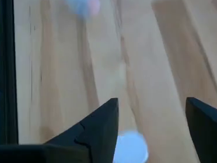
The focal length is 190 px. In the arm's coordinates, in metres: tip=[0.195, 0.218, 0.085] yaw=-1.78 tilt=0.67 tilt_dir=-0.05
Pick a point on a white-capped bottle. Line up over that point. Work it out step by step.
White-capped bottle: pixel (131, 152)
Where the gripper would land: (158, 117)
Error right in the image ~ -0.028 m
Error up in the image ~ -0.036 m
Image right, in the arm's axes = (cos(yaw), sin(yaw)) = (cos(-1.78), sin(-1.78)) = (-0.208, -0.978)
Image up, in the arm's axes = (-sin(yaw), cos(yaw)) = (0.978, -0.208)
Move = error right * image right + error up * image up = -0.028 * (-0.208, -0.978) + (-0.036) * (0.978, -0.208) = (-0.029, 0.035) m
Goal = tip + move = (0.195, 0.218) + (-0.029, 0.035) = (0.166, 0.253) m
Distance to move = sqrt((-0.029)**2 + 0.035**2) = 0.045 m
Lined up to begin with (within 0.02 m)? 0.045 >= 0.02, so no
